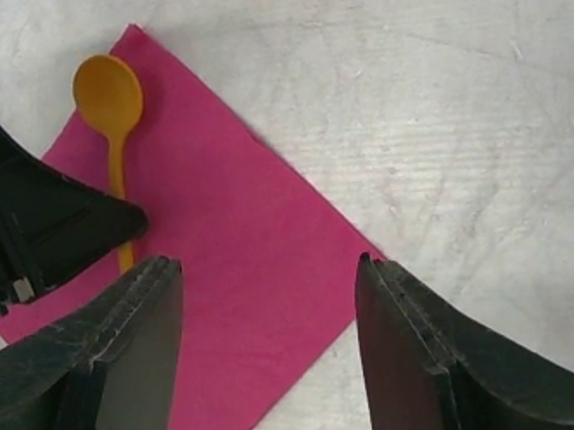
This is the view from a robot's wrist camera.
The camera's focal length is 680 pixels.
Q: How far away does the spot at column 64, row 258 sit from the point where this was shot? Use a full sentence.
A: From the viewpoint of this photo, the spot at column 64, row 258 is 0.325 m away.
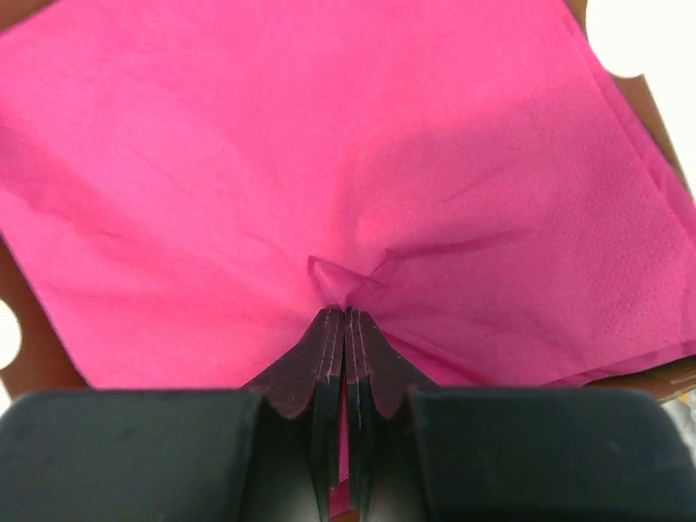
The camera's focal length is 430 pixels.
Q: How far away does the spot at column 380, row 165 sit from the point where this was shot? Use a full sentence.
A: From the viewpoint of this photo, the spot at column 380, row 165 is 0.135 m away.
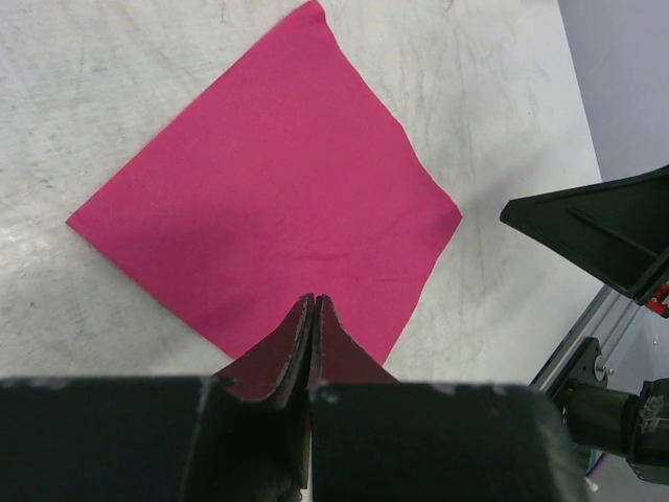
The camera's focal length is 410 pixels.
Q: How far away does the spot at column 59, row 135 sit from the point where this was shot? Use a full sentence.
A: From the viewpoint of this photo, the spot at column 59, row 135 is 0.182 m away.
